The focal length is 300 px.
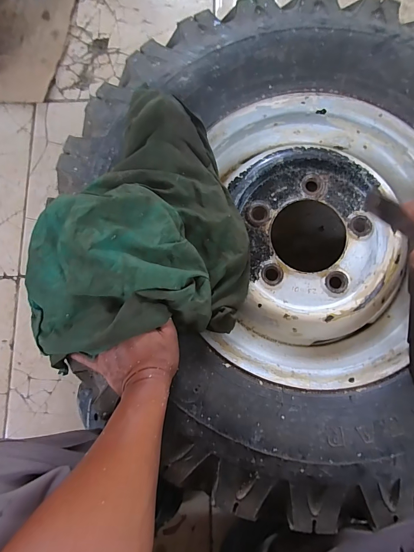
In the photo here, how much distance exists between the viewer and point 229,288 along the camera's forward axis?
16.67 inches

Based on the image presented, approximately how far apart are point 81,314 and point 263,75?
0.433 metres

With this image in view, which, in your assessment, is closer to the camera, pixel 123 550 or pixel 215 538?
pixel 123 550

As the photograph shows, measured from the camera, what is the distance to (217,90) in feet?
1.495

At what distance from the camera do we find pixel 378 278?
0.445 meters

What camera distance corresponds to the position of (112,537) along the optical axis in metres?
0.192

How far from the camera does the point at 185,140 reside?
1.456 ft

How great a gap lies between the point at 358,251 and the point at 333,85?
259 millimetres

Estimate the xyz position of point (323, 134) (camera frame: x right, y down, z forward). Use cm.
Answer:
(19.4, -23.5, 50.5)

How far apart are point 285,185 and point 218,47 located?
0.225 m

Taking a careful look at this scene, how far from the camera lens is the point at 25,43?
2.339 feet

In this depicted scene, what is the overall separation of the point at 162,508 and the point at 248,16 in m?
0.824

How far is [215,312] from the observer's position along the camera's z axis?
0.411 metres

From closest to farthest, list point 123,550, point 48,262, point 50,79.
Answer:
point 123,550 → point 48,262 → point 50,79

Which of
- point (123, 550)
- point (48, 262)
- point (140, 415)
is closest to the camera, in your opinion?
point (123, 550)

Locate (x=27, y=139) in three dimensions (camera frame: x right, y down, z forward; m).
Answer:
(-0.399, -0.305, 0.677)

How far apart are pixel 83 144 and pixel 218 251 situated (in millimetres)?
259

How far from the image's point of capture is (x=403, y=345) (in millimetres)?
424

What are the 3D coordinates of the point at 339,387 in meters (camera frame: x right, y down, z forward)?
(0.181, 0.152, 0.414)

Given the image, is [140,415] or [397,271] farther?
[397,271]

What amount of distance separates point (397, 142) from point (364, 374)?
0.358m

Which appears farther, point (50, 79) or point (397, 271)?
point (50, 79)

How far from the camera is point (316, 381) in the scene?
1.381 feet
